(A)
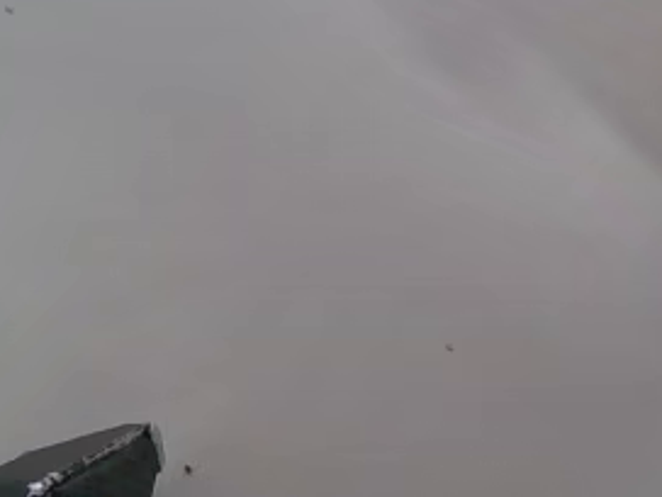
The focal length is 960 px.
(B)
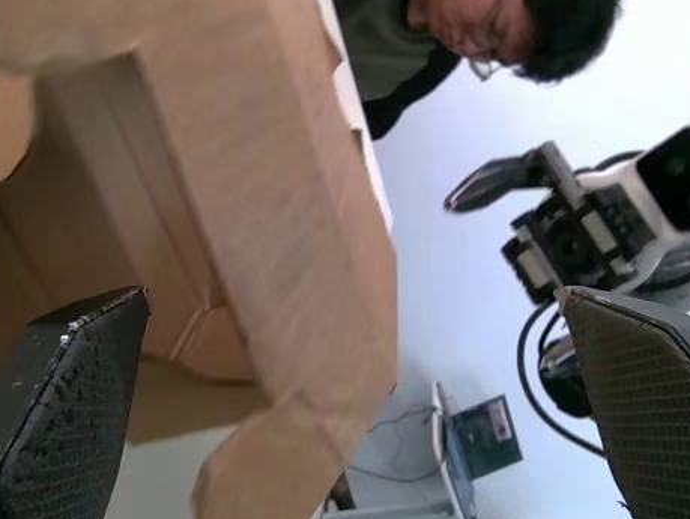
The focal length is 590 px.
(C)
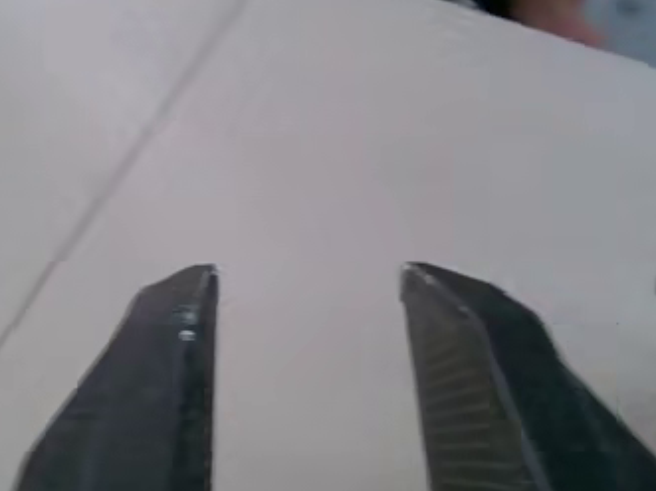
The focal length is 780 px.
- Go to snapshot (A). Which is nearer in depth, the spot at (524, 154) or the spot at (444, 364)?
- The spot at (444, 364)
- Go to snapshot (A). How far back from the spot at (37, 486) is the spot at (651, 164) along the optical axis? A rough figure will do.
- 10 cm
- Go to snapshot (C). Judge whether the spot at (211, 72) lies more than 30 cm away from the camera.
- Yes
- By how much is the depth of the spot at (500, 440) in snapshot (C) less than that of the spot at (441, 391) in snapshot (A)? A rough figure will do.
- 6 cm
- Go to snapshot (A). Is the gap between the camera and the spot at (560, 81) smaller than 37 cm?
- Yes
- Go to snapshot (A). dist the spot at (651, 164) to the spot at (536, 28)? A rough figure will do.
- 3 cm
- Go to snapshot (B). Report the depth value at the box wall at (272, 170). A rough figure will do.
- 9 cm
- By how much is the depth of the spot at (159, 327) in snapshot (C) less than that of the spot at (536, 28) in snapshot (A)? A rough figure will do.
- 10 cm
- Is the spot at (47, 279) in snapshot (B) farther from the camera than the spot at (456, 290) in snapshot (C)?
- Yes
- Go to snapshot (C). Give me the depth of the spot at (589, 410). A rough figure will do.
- 7 cm
